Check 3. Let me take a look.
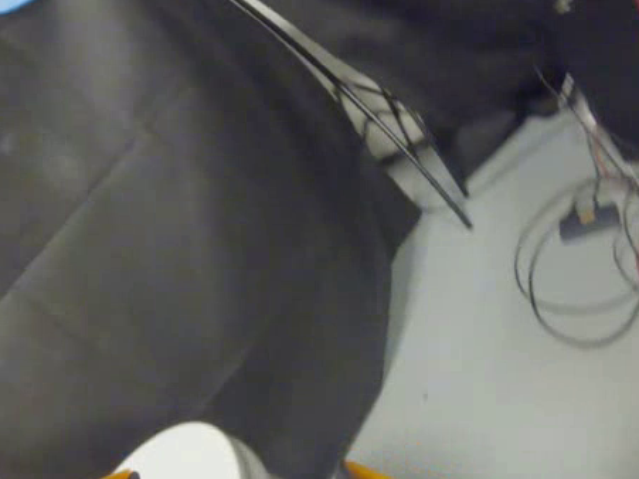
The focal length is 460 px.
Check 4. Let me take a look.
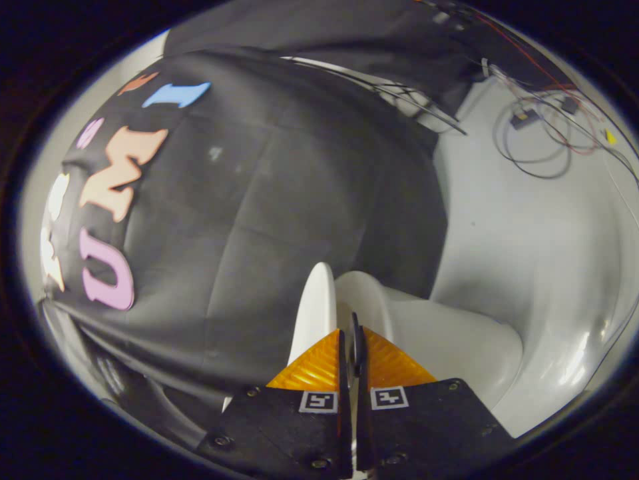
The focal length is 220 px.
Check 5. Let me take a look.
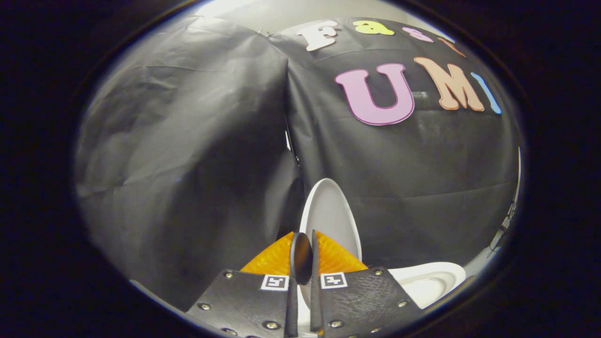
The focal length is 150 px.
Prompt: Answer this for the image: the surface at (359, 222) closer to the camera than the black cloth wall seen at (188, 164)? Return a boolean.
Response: false

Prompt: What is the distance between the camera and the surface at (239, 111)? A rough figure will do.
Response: 0.38 meters

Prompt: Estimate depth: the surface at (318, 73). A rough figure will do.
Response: 0.63 meters

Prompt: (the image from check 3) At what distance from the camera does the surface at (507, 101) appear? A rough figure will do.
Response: 0.99 meters

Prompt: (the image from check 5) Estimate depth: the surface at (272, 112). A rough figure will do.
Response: 0.50 meters

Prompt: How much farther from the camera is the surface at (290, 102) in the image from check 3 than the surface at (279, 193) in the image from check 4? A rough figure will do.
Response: 0.32 meters

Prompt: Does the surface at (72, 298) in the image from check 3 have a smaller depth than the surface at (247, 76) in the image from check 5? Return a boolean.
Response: false

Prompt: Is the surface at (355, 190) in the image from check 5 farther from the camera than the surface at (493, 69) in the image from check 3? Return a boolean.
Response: false

